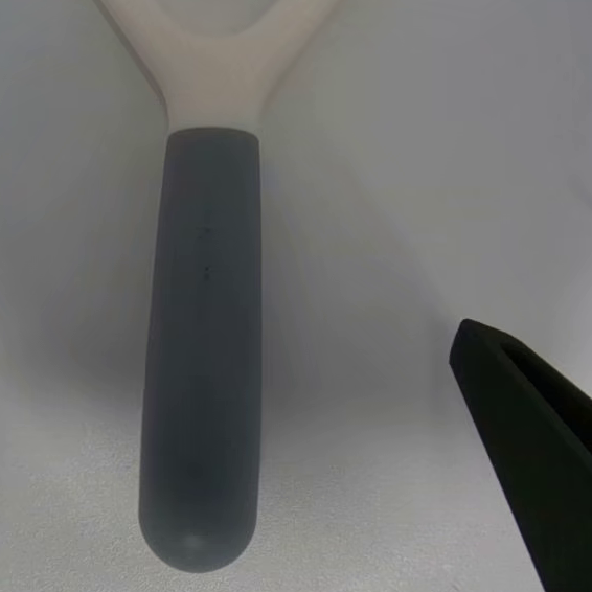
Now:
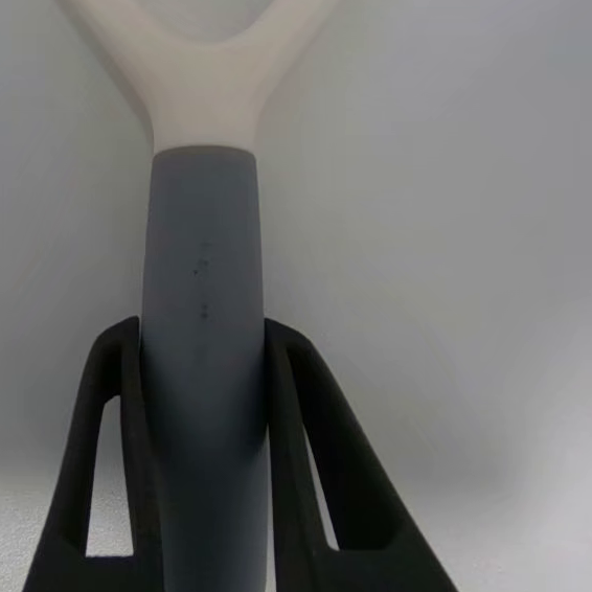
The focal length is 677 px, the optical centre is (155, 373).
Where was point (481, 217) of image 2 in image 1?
[436, 184]
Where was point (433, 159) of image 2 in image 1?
[387, 134]
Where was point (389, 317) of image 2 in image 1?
[355, 283]
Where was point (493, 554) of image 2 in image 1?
[466, 498]
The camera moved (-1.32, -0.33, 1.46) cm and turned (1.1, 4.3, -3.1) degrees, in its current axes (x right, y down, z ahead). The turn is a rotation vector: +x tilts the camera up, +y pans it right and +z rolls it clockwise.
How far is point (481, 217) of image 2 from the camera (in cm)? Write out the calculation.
In image 1: (436, 184)
Lens distortion: small
Without the rotation = (436, 184) rotated by (-1.1, -4.3, 3.1) degrees = (386, 217)
Parallax in x = 386 - 481 = -95 px
Pixels from centre = 386 - 155 = 231 px
Depth = (focal length * move right - pixels from centre * move ahead) / parallax = (677 * (-1.32) - 231 * 1.46) / (-95) = (-893.64 - 337.26) / (-95) = -1230.9 / (-95) = 13.0 cm
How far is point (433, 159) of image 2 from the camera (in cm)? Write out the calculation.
In image 1: (387, 134)
Lens distortion: small
Without the rotation = (387, 134) rotated by (-1.1, -4.3, 3.1) degrees = (342, 165)
Parallax in x = 342 - 433 = -91 px
Pixels from centre = 342 - 155 = 187 px
Depth = (focal length * move right - pixels from centre * move ahead) / parallax = (677 * (-1.32) - 187 * 1.46) / (-91) = (-893.64 - 273.02) / (-91) = -1166.66 / (-91) = 12.8 cm
